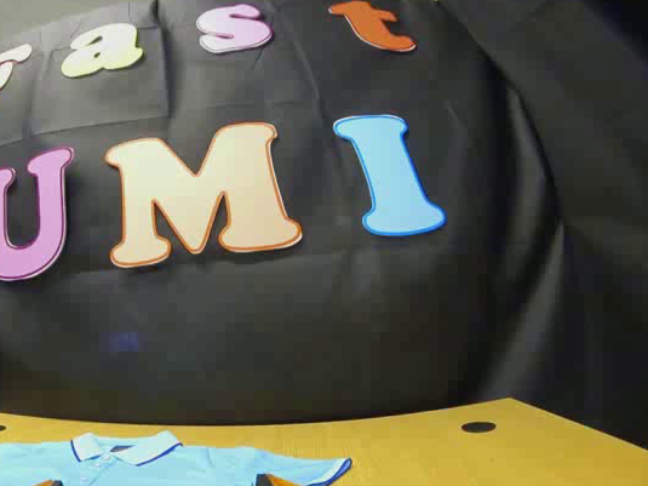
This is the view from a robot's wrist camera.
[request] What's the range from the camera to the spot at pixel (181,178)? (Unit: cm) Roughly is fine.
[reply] 73 centimetres
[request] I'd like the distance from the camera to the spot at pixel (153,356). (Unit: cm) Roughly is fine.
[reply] 65 centimetres
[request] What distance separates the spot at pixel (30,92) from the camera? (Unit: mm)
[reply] 723 millimetres
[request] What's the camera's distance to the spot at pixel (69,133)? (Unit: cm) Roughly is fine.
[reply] 71 centimetres
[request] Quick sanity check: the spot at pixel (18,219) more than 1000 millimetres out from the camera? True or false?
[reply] False
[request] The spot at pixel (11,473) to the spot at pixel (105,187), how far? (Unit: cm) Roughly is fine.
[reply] 64 centimetres
